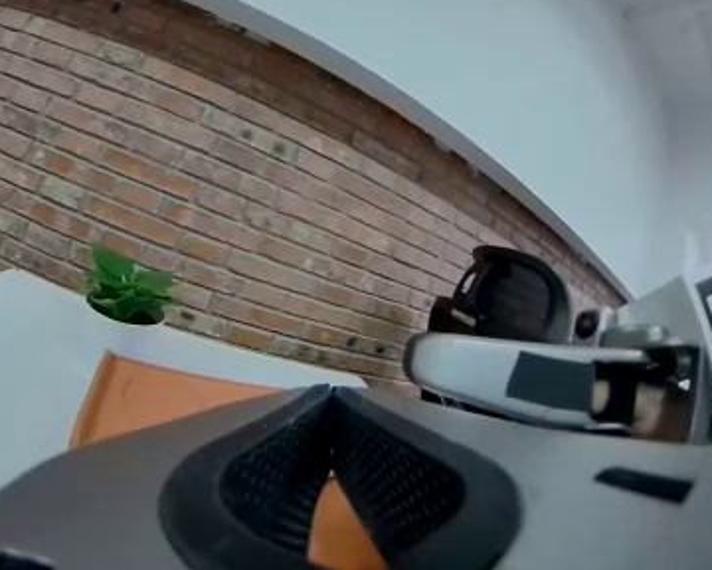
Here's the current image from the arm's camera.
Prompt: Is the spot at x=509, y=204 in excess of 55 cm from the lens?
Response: Yes.

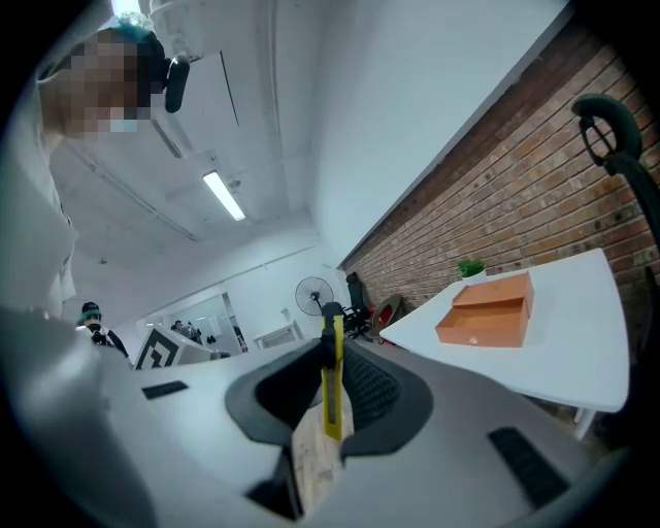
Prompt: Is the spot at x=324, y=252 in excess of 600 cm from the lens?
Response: No.

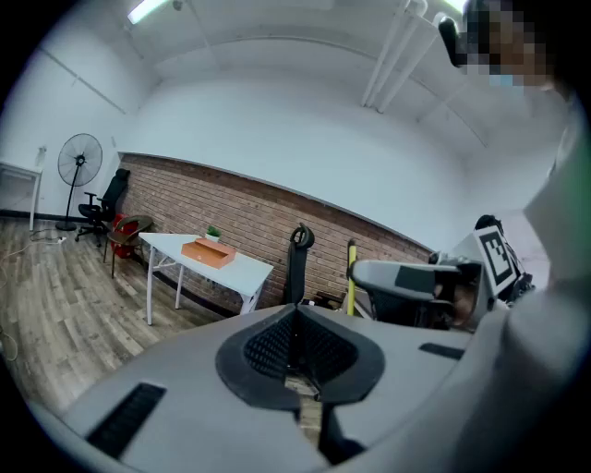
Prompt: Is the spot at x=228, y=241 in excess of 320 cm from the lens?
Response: No.

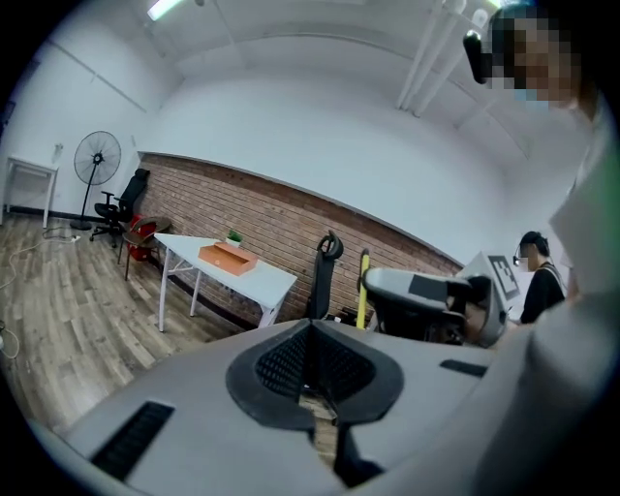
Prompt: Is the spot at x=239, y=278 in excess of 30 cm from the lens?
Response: Yes.

